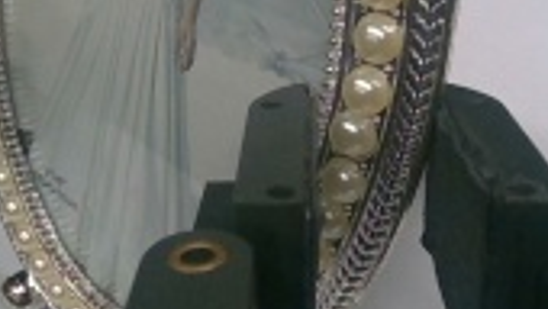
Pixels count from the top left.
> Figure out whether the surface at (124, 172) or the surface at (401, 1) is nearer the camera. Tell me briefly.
The surface at (401, 1).
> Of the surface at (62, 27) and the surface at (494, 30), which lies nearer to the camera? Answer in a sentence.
The surface at (62, 27) is nearer the lens.
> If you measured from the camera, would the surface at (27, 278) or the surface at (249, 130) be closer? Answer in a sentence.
It looks like the surface at (249, 130) is nearer.
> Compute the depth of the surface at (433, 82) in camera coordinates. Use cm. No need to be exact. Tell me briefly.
Somewhere near 9 cm.
